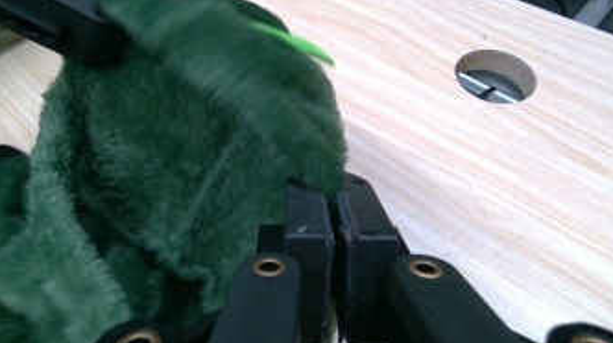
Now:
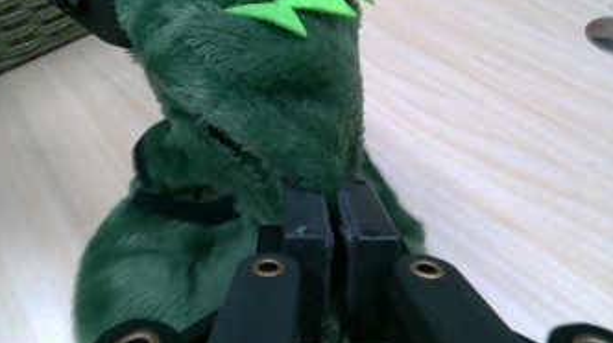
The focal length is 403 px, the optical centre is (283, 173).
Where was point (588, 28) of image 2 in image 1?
[460, 64]
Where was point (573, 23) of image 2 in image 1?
[444, 60]
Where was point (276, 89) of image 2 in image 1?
moved
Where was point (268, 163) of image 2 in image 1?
moved
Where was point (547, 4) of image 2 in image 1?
[419, 37]
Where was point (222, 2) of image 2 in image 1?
moved
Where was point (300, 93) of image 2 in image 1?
moved
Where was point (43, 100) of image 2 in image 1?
out of view
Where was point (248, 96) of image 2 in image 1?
moved
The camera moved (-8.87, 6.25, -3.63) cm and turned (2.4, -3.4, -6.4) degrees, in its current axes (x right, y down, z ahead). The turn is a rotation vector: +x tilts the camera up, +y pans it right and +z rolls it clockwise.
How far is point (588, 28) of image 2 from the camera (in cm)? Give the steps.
Match in image 1: (460, 64)
Lens distortion: small
Without the rotation = (460, 64) rotated by (-2.4, 3.4, 6.4) degrees = (498, 101)
Parallax in x = 498 - 588 = -90 px
Pixels from centre = 498 - 283 = 215 px
Depth = (focal length * move right - pixels from centre * move ahead) / parallax = (403 * (-8.87) - 215 * (-3.63)) / (-90) = (-3574.61 - (-780.45)) / (-90) = -2794.16 / (-90) = 31.0 cm
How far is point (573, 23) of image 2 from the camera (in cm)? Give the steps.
Match in image 1: (444, 60)
Lens distortion: small
Without the rotation = (444, 60) rotated by (-2.4, 3.4, 6.4) degrees = (482, 95)
Parallax in x = 482 - 573 = -91 px
Pixels from centre = 482 - 283 = 199 px
Depth = (focal length * move right - pixels from centre * move ahead) / parallax = (403 * (-8.87) - 199 * (-3.63)) / (-91) = (-3574.61 - (-722.37)) / (-91) = -2852.24 / (-91) = 31.3 cm
